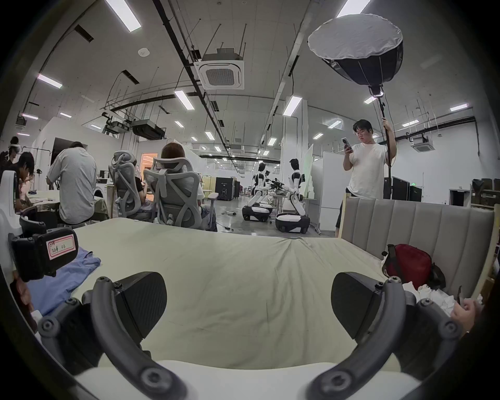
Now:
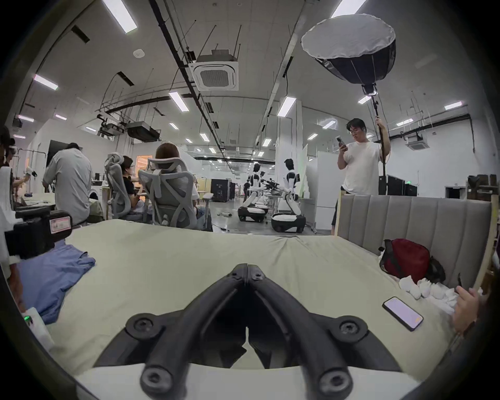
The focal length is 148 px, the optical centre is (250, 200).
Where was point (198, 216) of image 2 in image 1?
[203, 216]
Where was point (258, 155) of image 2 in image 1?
[263, 154]
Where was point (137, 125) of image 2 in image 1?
[142, 123]
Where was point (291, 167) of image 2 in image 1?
[296, 167]
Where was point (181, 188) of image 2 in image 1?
[187, 188]
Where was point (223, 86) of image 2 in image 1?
[228, 85]
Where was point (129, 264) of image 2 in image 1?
[134, 265]
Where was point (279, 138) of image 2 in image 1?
[285, 137]
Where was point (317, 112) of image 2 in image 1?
[323, 112]
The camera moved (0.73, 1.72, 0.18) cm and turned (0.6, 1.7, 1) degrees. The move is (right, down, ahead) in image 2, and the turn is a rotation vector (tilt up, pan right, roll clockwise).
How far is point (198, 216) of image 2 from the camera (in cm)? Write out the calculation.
Same point in image 1: (203, 216)
Lens distortion: small
Corrected for the turn = (203, 216) rotated by (-0.6, -1.7, -1) degrees = (198, 219)
Shift in y = 219 - 216 = 3 px, too small to triangulate
Depth ≈ 138.3 cm
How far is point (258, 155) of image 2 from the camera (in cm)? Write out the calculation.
Same point in image 1: (263, 154)
Lens distortion: small
Corrected for the turn = (263, 154) rotated by (-0.6, -1.7, -1) degrees = (258, 156)
Shift in y = 156 - 155 = 1 px, too small to triangulate
Depth ≈ 794.6 cm
